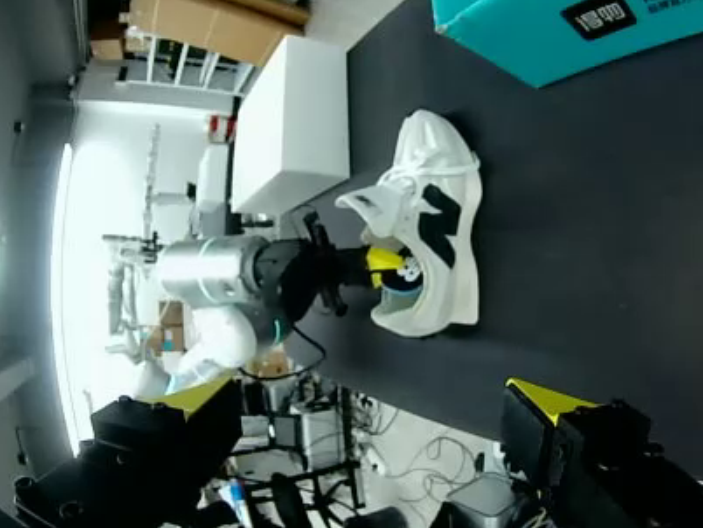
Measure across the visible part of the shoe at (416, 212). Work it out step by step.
True span ≈ 23.4 cm
Edges: (396, 147), (451, 322)
Apparent span = √((451 - 396)² + (322 - 147)²) = 183 px
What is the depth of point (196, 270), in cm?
49.3
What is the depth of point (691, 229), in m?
0.230
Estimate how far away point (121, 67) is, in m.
3.750
